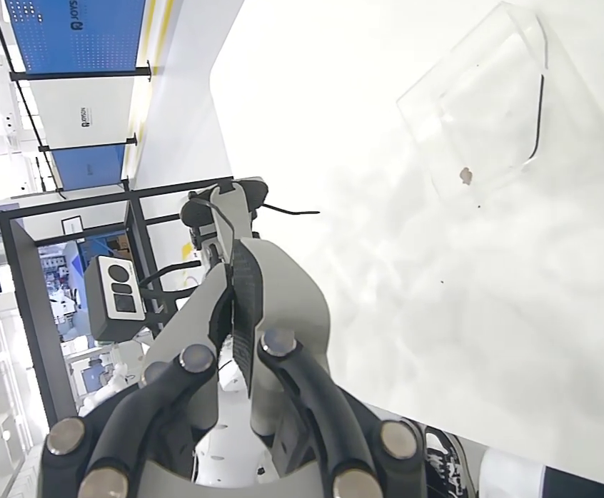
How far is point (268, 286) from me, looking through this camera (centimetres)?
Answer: 10.0 cm
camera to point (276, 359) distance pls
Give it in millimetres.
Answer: 85 mm
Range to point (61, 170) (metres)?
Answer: 3.603 m
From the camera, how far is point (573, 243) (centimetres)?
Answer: 24.9 cm
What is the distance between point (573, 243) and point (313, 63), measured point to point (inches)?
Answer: 12.6 in
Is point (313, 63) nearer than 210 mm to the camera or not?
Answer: no
